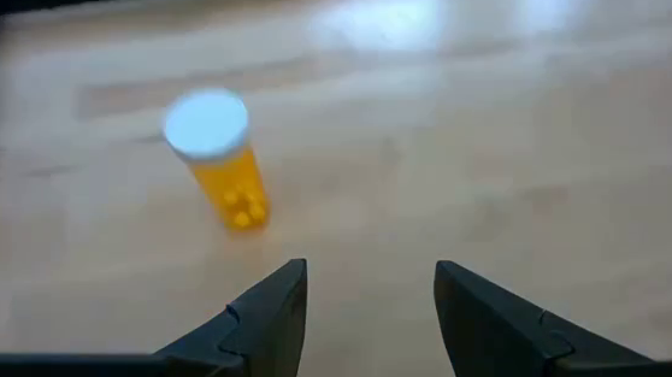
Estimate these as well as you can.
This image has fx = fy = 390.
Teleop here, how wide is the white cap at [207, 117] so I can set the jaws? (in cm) Around 2.7 centimeters across.
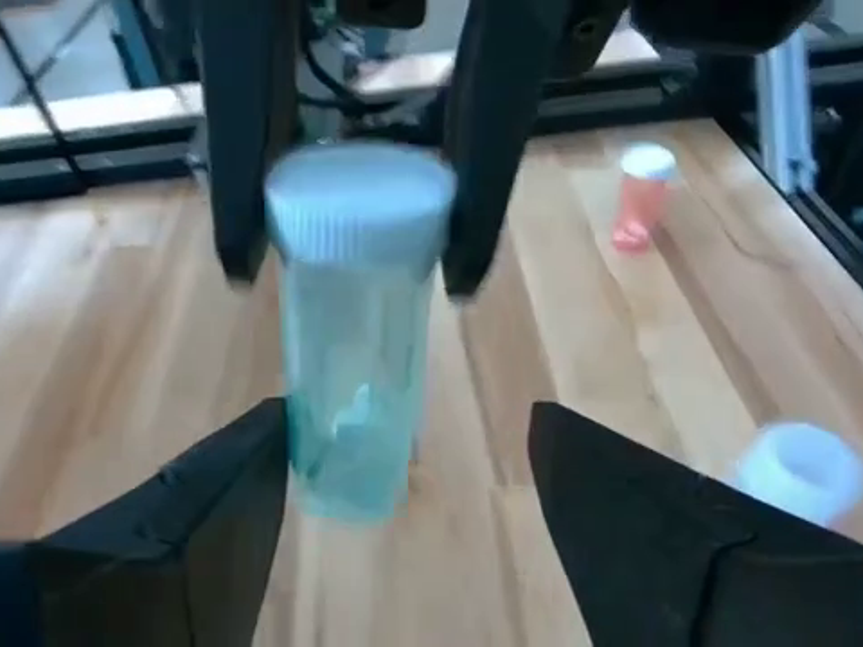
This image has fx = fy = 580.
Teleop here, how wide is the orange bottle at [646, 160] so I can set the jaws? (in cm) Around 2.7 centimeters across.
